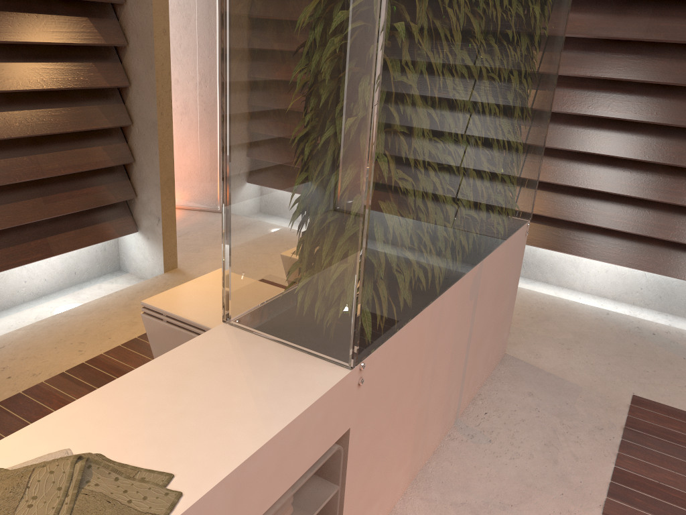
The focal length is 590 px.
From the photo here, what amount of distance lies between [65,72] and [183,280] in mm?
1131

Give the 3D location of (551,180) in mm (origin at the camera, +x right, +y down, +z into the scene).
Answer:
(1147, -422, 3265)

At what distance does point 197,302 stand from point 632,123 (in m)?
2.46

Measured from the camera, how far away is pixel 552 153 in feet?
10.8

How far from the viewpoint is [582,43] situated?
3082 millimetres

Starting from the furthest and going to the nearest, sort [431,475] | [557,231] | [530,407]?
1. [557,231]
2. [530,407]
3. [431,475]

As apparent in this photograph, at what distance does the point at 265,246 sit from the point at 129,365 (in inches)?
52.2

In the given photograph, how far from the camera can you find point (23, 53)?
8.29 ft

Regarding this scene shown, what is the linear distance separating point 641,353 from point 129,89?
2.74 metres

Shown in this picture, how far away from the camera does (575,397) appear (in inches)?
91.1

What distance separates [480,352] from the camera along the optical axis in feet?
7.19

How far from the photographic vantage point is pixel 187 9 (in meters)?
3.85

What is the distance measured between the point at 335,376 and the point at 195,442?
33 cm

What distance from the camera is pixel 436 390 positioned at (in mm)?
1809

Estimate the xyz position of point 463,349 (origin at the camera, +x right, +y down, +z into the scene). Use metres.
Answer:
(0.40, 0.30, 1.97)

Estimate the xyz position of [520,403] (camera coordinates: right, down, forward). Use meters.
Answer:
(0.67, 0.55, 2.25)

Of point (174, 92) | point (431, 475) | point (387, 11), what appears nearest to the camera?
point (387, 11)

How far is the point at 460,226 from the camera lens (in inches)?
64.0

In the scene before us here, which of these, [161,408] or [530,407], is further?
[530,407]

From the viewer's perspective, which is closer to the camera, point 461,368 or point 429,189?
point 429,189

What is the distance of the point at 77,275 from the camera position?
3138 millimetres

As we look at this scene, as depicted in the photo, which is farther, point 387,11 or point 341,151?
point 341,151

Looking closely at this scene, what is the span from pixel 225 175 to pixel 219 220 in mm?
2921
